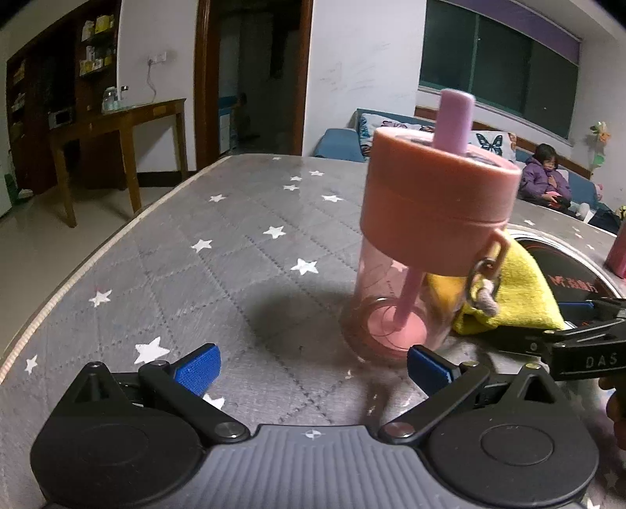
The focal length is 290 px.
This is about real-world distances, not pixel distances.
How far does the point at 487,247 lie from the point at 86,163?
125.36 inches

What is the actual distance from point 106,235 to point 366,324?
1944 mm

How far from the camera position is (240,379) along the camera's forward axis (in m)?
0.15

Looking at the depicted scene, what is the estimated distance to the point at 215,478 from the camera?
0.144ft

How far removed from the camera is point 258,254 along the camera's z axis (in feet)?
0.85

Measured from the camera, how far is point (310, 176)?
45.1 cm

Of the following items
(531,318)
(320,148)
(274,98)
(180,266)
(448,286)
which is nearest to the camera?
(448,286)

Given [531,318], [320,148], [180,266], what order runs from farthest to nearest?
[320,148] > [180,266] > [531,318]

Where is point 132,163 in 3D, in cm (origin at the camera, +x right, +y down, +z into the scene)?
(-106.6, -65.9, 136.2)

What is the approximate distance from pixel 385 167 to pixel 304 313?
4.74 inches

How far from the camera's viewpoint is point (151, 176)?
2.14 m

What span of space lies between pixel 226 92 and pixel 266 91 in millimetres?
586

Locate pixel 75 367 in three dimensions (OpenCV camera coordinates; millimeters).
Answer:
(-159, 60, 138)

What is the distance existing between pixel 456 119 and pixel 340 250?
0.583 feet

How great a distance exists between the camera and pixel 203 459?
0.05 meters

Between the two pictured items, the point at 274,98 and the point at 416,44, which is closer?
the point at 416,44

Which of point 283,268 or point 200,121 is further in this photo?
point 200,121

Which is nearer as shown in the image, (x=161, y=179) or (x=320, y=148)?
(x=320, y=148)

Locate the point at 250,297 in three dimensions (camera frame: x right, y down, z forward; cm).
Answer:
(-4.7, 1.5, 21.2)

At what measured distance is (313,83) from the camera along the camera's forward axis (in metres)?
1.67

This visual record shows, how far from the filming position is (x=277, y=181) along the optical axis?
0.42 metres

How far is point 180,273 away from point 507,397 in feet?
0.79

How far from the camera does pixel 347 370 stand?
0.17 m
